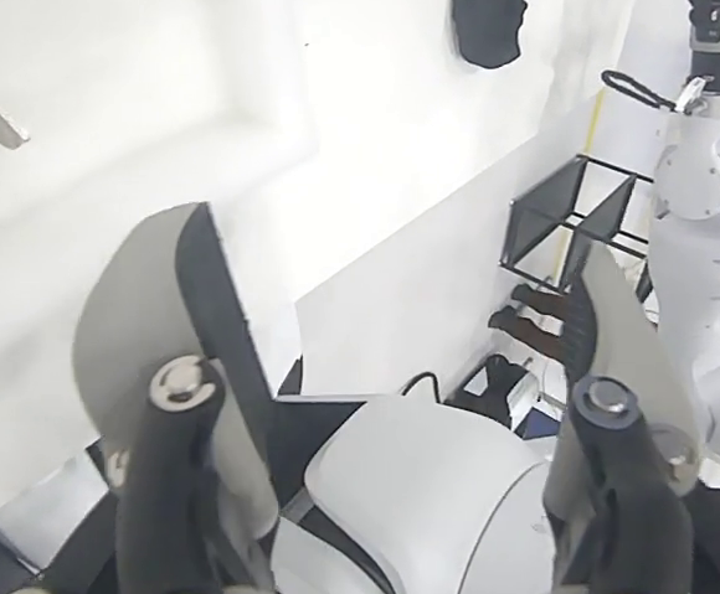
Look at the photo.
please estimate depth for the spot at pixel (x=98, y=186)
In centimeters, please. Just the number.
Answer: 22.7
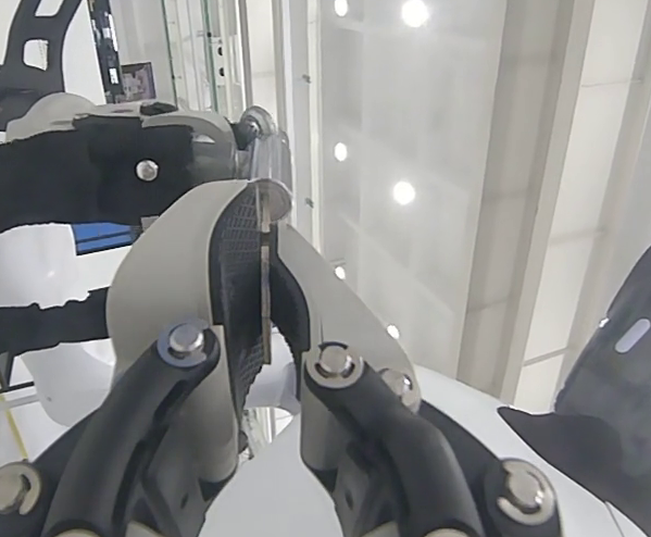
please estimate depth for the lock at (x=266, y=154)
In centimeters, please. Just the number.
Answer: 19.9
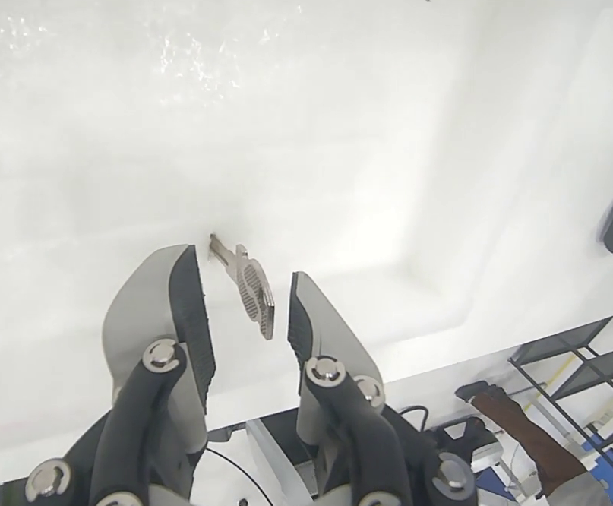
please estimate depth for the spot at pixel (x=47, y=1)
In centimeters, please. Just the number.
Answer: 8.9
